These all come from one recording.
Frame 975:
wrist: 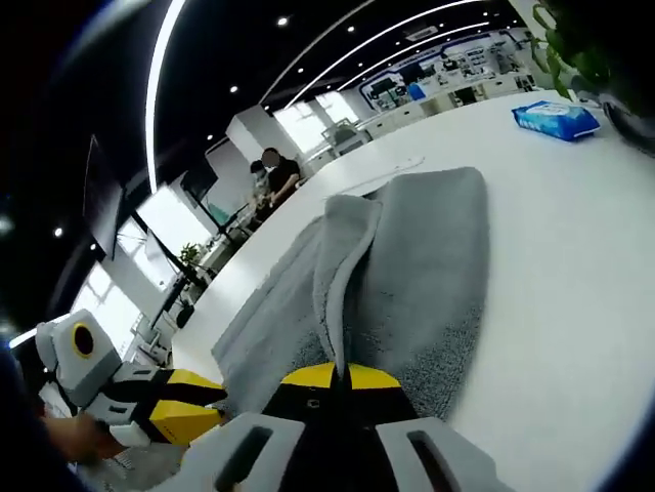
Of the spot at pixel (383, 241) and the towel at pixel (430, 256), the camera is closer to the towel at pixel (430, 256).
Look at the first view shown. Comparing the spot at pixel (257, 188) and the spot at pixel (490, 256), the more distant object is the spot at pixel (257, 188).
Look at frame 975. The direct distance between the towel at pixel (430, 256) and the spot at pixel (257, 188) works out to 2822 mm.
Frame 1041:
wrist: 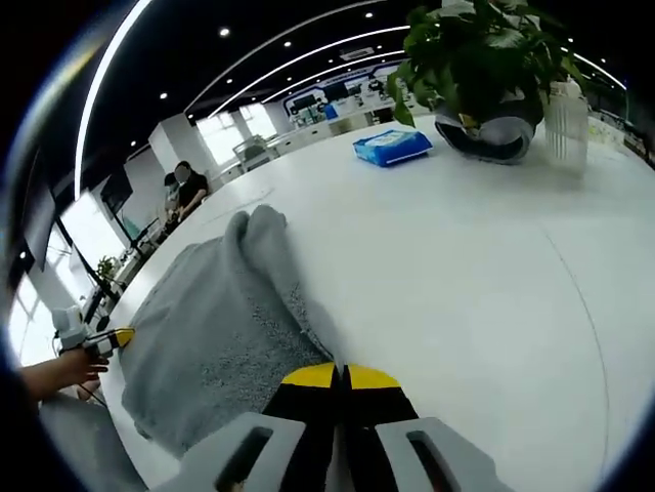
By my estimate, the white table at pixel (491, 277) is 122 mm from the camera.
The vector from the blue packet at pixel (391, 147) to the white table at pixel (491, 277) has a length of 287 mm.
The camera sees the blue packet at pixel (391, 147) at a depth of 321 mm.
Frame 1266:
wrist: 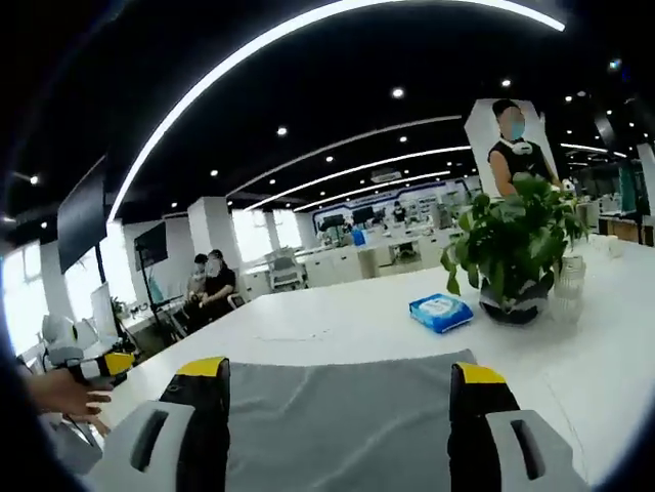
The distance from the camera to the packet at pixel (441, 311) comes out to 475 mm.
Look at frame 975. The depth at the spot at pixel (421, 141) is 475 mm.
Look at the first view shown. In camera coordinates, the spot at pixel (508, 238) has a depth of 134 mm.
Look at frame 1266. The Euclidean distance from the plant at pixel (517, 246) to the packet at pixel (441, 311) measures 247 mm.
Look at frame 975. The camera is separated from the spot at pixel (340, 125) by 2312 mm.
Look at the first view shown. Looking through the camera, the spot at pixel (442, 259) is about 156 mm away.
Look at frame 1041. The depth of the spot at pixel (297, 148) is 2390 mm.
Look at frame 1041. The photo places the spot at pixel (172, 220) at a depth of 1859 mm.
